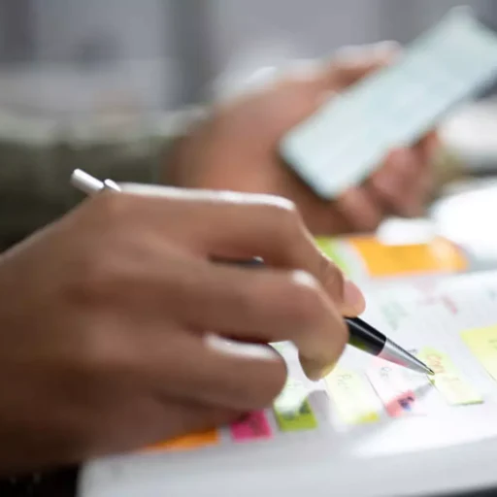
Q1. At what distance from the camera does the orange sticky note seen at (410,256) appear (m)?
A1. Roughly 0.530 metres from the viewpoint.

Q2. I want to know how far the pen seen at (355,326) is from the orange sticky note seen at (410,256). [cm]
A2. Just about 14.3 centimetres.

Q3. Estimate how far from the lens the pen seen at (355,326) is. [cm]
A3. Approximately 39.0 centimetres.

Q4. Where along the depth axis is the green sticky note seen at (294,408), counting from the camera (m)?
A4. It's about 0.385 metres away.

